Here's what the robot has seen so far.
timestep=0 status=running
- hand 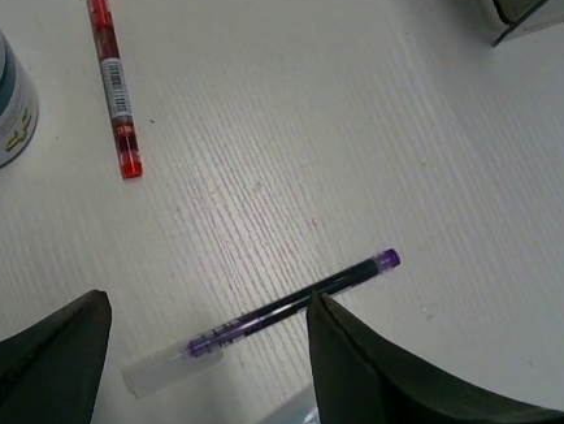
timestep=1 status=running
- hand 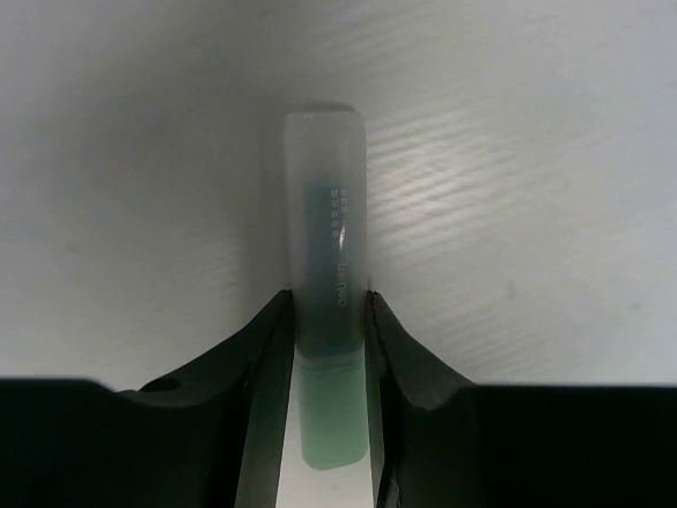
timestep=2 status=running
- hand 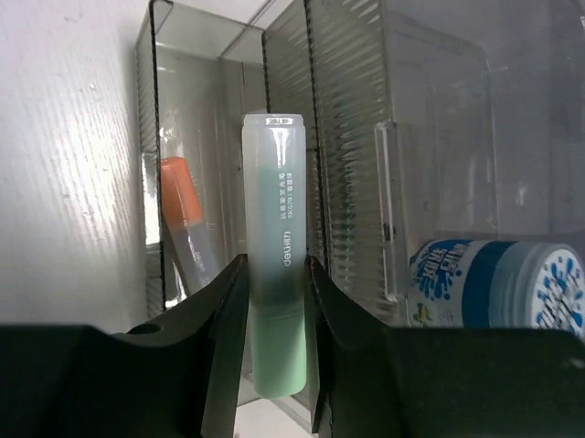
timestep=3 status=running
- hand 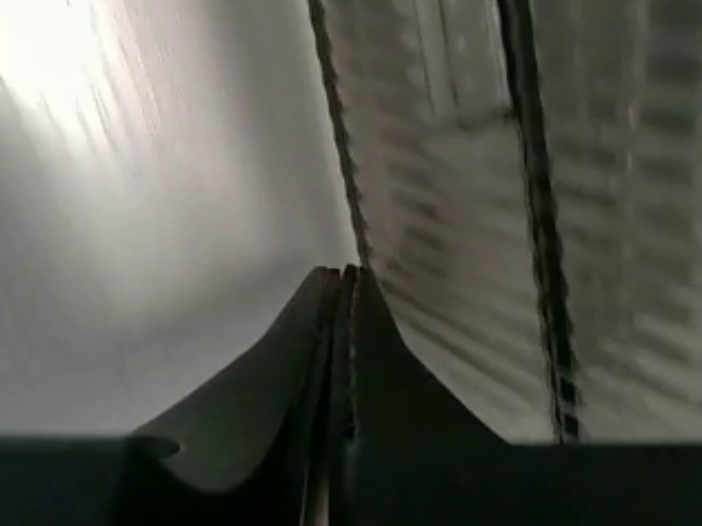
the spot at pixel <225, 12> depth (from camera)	13.1 cm
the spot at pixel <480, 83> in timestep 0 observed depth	29.4 cm
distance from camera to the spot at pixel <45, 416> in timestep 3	13.9 cm
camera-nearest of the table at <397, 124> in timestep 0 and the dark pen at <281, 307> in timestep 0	The dark pen
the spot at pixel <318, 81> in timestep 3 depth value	14.0 cm
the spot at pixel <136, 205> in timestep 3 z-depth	13.4 cm
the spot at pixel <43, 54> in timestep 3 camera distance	12.1 cm
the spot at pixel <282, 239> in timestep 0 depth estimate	25.2 cm
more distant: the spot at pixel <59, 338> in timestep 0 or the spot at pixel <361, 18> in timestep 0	The spot at pixel <361, 18> in timestep 0
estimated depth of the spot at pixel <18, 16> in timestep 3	11.8 cm
